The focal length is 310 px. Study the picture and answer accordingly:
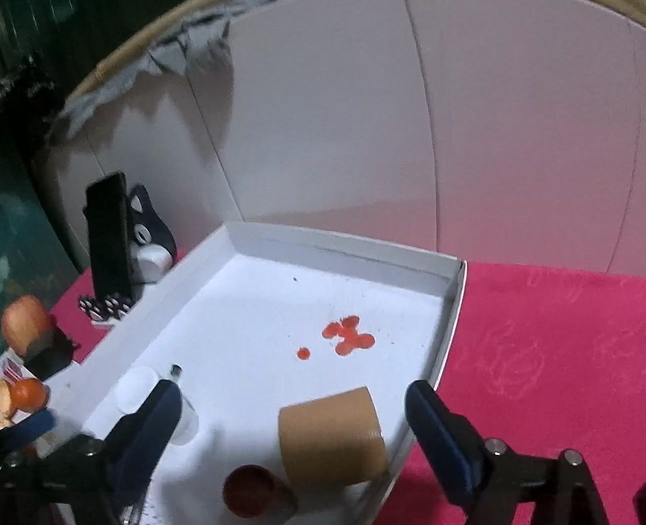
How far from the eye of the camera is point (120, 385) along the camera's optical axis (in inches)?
5.95

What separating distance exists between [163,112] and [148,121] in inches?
0.95

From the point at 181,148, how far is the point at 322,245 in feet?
0.579

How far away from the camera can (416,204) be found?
253mm

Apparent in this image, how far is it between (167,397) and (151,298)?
198 mm

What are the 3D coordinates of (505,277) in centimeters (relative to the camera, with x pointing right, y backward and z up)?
(16.2, -24.1, -0.9)

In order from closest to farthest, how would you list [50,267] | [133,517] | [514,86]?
[133,517] < [514,86] < [50,267]

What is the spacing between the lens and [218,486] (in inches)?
5.79

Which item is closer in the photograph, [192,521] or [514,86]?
[192,521]

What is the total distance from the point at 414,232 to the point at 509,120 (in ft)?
0.432

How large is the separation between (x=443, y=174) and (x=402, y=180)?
0.034m

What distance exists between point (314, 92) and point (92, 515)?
0.871 ft

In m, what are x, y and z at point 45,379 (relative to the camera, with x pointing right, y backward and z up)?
(-0.333, -0.239, -0.132)

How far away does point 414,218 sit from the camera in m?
0.261

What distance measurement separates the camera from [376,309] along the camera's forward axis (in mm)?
244

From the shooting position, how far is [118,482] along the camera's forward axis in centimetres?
5.1

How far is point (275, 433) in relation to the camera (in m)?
0.175

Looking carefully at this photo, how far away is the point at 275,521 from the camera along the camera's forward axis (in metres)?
0.127

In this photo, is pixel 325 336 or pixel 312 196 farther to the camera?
pixel 312 196

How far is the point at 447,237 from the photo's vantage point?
0.261 meters

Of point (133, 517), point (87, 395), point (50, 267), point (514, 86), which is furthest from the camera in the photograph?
point (50, 267)

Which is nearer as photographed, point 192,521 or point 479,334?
point 192,521

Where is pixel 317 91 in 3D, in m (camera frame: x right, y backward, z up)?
(-0.001, -0.216, 0.134)
